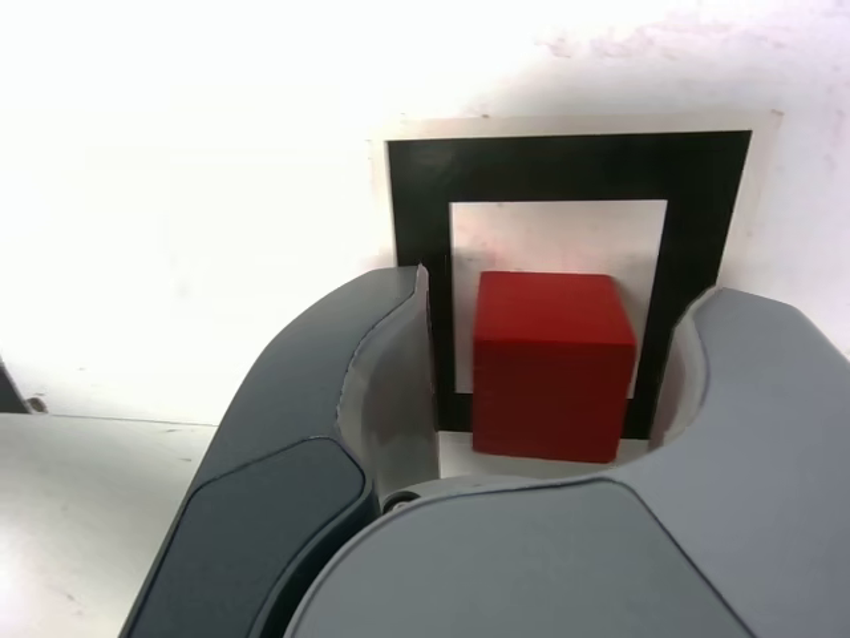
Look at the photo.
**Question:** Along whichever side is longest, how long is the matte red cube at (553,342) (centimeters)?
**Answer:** Estimated 5.4 centimeters.

